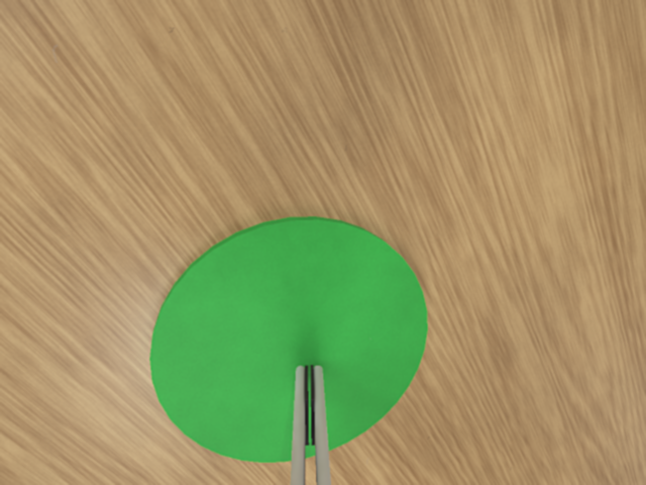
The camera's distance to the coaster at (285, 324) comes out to 150 mm.
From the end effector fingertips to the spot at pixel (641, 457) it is 221 mm.
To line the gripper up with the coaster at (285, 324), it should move 8 mm to the left and 22 mm up.
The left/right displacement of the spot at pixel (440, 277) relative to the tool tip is 51 mm to the right.
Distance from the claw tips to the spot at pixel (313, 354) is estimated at 11 mm.
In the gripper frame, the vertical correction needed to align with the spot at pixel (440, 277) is 35 mm up.
